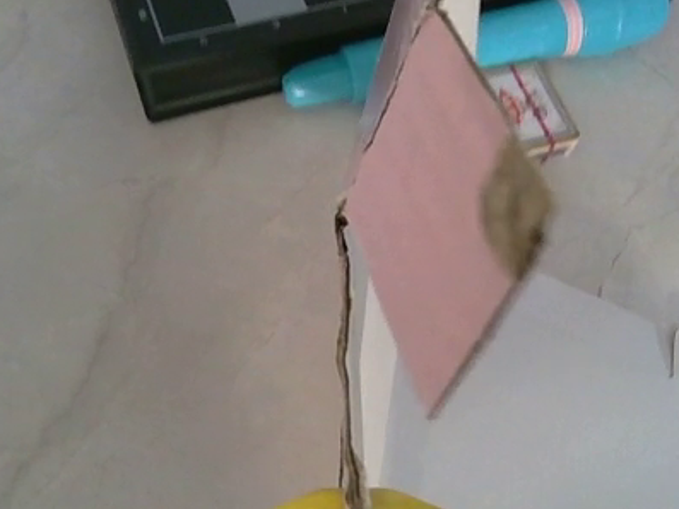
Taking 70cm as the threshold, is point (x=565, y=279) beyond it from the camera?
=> No.
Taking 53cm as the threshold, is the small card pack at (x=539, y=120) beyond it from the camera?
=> No.
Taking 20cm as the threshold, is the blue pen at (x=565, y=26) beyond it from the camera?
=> Yes.
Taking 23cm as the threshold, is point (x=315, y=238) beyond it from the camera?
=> Yes.
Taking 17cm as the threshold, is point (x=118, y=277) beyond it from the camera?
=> Yes.
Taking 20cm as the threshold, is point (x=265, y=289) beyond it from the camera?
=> Yes.
